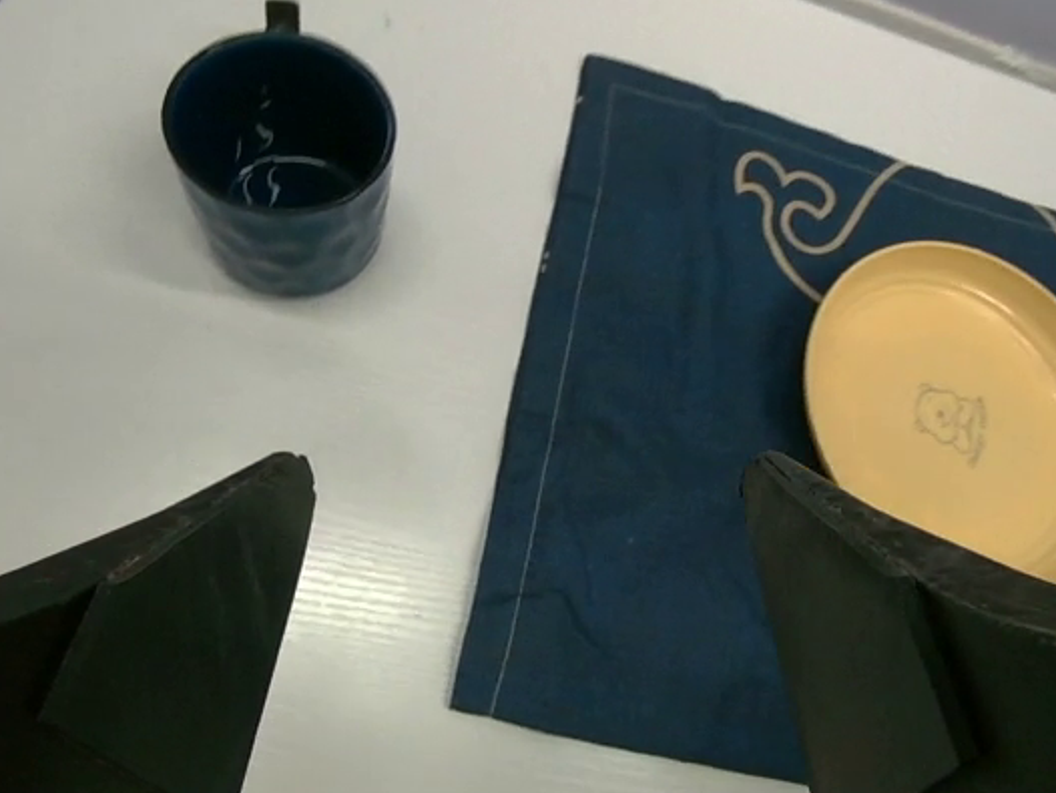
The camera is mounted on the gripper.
### Jaw opening for the mug?
3.6 inches wide.

### Tell me the distance between the plate at x=968, y=410 and the mug at x=278, y=119.
~15.2 inches

### Now determine: the plate or the mug, which is farther from the camera?
It's the plate.

